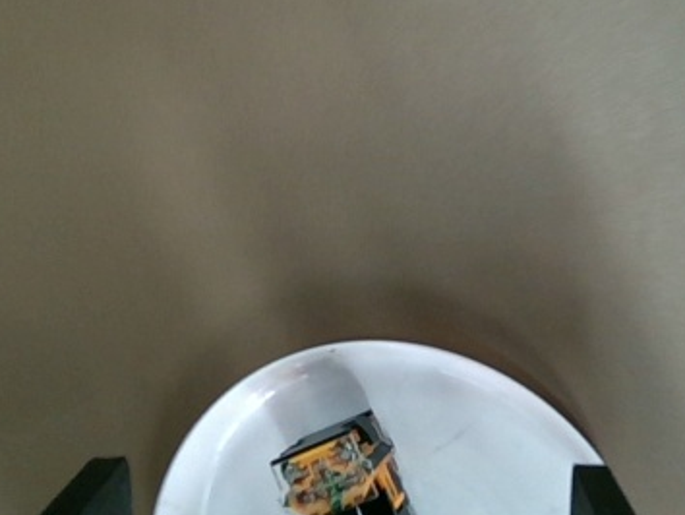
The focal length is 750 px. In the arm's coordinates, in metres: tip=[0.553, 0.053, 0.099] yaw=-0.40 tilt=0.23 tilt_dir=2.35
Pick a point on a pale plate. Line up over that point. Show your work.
Pale plate: pixel (486, 448)
Where the gripper would land: (437, 366)
Offset right in the picture ≈ 0.017 m
Offset up in the picture ≈ -0.031 m
Picture right, in the arm's axes = (cos(yaw), sin(yaw)) = (cos(-0.40), sin(-0.40)) = (0.921, -0.389)
Picture up, in the arm's axes = (-sin(yaw), cos(yaw)) = (0.389, 0.921)
Move = offset right × picture right + offset up × picture up = 0.017 × (0.921, -0.389) + (-0.031) × (0.389, 0.921) = (0.004, -0.035) m
Goal = tip + move = (0.553, 0.053) + (0.004, -0.035) = (0.557, 0.018) m
Length of the move = √(0.004² + (-0.035)²) = 0.035 m
Lined up to begin with (within 0.02 m)? 0.035 ≥ 0.02, so no
